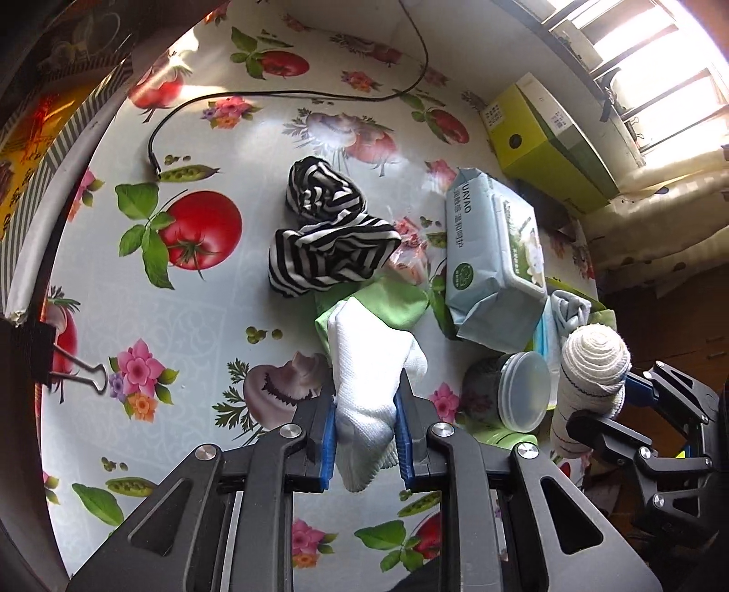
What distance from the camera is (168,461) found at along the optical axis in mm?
141

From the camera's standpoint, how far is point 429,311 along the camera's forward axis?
24.5cm

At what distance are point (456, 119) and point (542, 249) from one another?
23.8cm

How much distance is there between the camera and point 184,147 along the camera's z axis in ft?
0.600

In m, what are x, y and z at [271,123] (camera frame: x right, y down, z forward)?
(-0.089, -0.177, 0.221)

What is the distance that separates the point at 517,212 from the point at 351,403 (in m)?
0.245

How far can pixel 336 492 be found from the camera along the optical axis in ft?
0.599

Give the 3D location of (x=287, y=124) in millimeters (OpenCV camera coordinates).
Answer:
(-74, -179, 228)

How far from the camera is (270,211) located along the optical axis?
207 mm

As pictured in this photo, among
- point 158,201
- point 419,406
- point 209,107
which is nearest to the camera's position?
point 419,406

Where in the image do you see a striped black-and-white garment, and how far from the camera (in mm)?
(325, 237), 171 mm

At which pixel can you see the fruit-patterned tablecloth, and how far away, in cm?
(151, 319), 15.7 cm

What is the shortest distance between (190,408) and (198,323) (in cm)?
6.0

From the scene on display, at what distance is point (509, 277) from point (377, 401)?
6.68 inches

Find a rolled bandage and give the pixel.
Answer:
[592, 368]

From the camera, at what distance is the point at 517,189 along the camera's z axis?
1.192ft

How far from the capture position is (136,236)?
0.522 feet

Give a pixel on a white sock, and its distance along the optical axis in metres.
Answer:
(365, 364), 0.095 metres

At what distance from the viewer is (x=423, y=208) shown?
10.54 inches

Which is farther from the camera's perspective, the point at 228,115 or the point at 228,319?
the point at 228,115

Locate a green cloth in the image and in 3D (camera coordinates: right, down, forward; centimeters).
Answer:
(392, 303), at (2.2, -0.2, 21.2)

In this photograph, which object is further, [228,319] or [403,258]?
[403,258]
